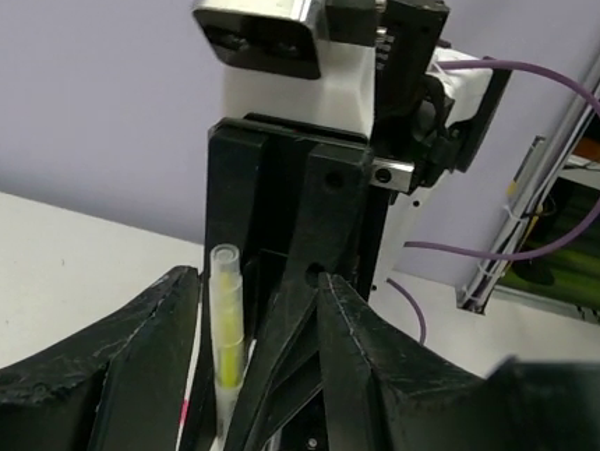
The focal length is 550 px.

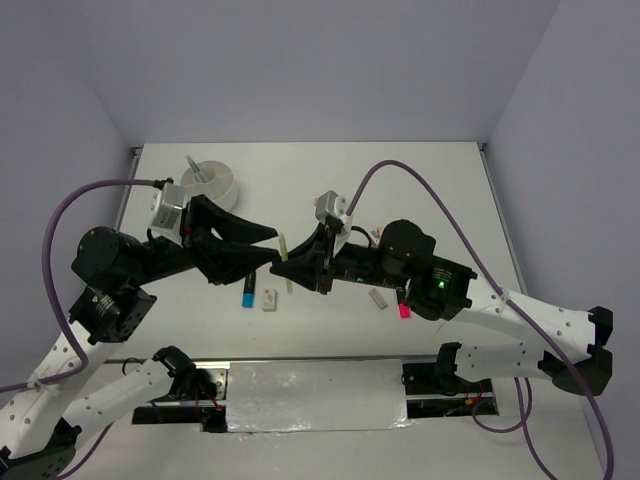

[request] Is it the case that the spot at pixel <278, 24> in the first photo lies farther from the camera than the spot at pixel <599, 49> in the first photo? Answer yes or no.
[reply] no
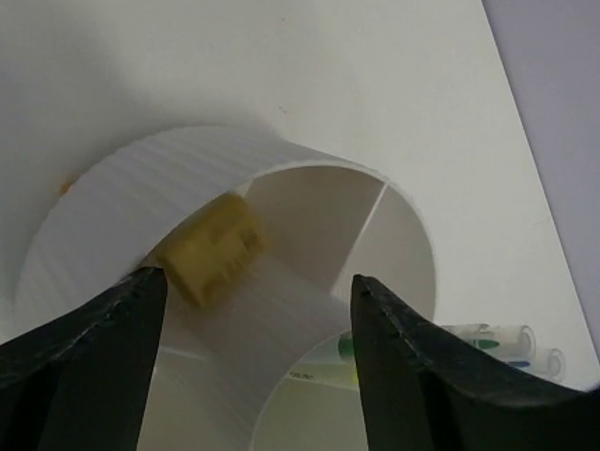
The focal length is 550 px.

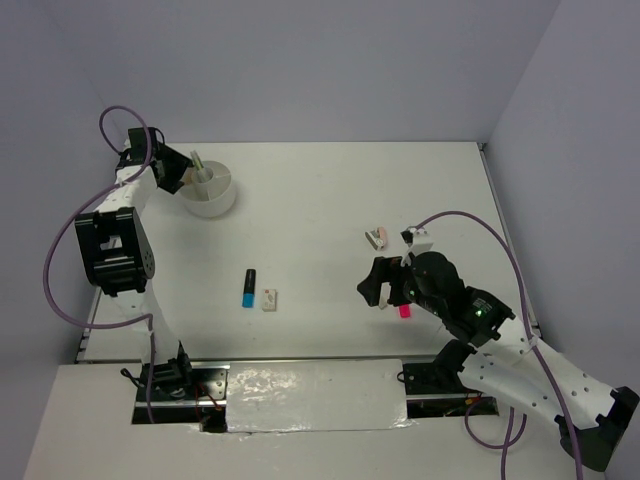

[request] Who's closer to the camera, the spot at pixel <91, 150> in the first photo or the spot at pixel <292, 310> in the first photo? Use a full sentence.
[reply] Out of the spot at pixel <91, 150> in the first photo and the spot at pixel <292, 310> in the first photo, closest to the camera is the spot at pixel <292, 310> in the first photo.
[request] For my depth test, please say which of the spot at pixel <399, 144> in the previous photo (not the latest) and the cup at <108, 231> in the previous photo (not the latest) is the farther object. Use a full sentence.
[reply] For the spot at pixel <399, 144> in the previous photo (not the latest) versus the cup at <108, 231> in the previous photo (not the latest), the deeper object is the spot at pixel <399, 144> in the previous photo (not the latest).
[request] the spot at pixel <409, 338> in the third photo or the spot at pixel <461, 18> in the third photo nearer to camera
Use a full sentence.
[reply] Of the spot at pixel <409, 338> in the third photo and the spot at pixel <461, 18> in the third photo, the shallower in depth is the spot at pixel <409, 338> in the third photo.
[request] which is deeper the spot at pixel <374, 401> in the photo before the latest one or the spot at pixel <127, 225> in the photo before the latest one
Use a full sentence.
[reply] Between the spot at pixel <374, 401> in the photo before the latest one and the spot at pixel <127, 225> in the photo before the latest one, the greater distance from the camera belongs to the spot at pixel <127, 225> in the photo before the latest one.
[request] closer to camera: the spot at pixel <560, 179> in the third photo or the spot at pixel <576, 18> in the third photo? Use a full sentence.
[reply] For the spot at pixel <560, 179> in the third photo versus the spot at pixel <576, 18> in the third photo, closer to the camera is the spot at pixel <576, 18> in the third photo.
